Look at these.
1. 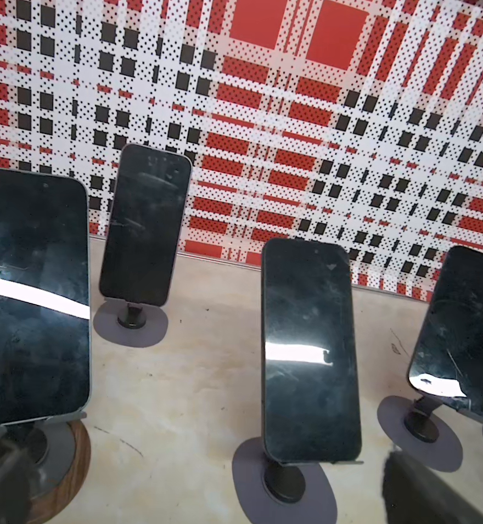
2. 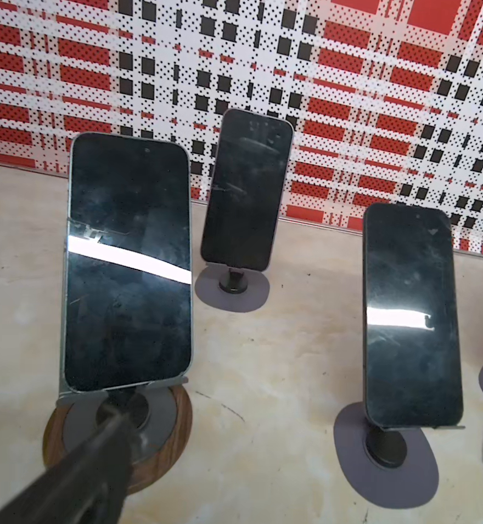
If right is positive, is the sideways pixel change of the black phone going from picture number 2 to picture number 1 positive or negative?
negative
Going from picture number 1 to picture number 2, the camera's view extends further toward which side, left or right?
left
